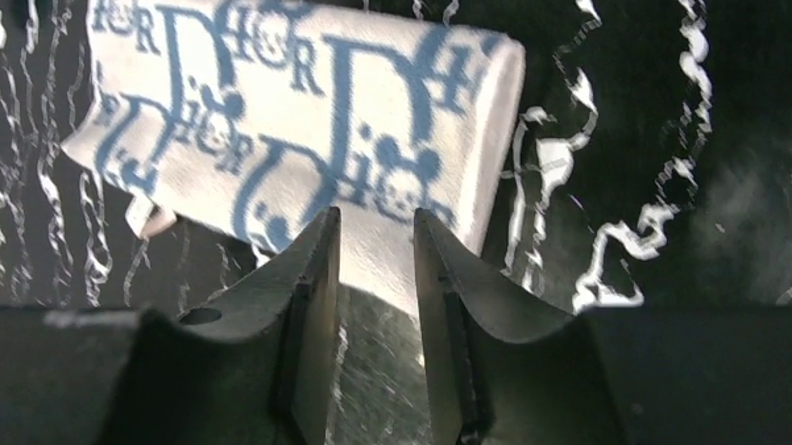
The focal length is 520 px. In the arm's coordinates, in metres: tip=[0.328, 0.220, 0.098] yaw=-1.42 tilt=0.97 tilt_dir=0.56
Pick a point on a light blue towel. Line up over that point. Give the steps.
Light blue towel: pixel (247, 112)
Spot straight below the gripper: (456, 202)
Offset right in the image ≈ -0.110 m
Offset up in the image ≈ 0.040 m
Image right, in the arm's axes = (cos(yaw), sin(yaw)) = (cos(-1.42), sin(-1.42)) = (0.150, -0.989)
Image up, in the arm's axes = (-sin(yaw), cos(yaw)) = (0.989, 0.150)
Move = offset right * image right + offset up * image up = -0.110 * (0.150, -0.989) + 0.040 * (0.989, 0.150) = (0.023, 0.115) m
Goal = tip + move = (0.328, 0.220) + (0.023, 0.115) = (0.351, 0.335) m
Length of the move = sqrt(0.023^2 + 0.115^2) = 0.117 m
Already lined up (within 0.02 m)? 0.117 >= 0.02, so no
